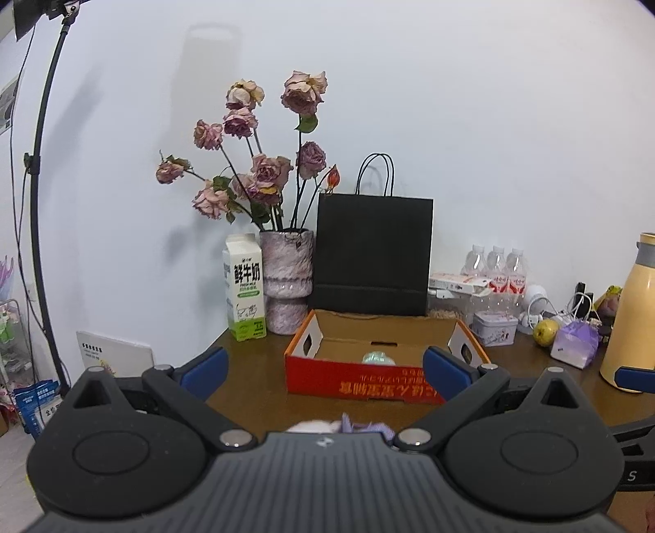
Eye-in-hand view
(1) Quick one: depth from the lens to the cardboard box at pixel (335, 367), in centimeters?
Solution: 44.2
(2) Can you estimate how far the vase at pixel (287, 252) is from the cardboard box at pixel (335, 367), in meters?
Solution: 0.296
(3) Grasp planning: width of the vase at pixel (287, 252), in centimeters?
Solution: 10.9
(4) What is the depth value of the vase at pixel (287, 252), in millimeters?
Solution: 653
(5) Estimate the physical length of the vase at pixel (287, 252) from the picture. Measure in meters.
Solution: 0.239
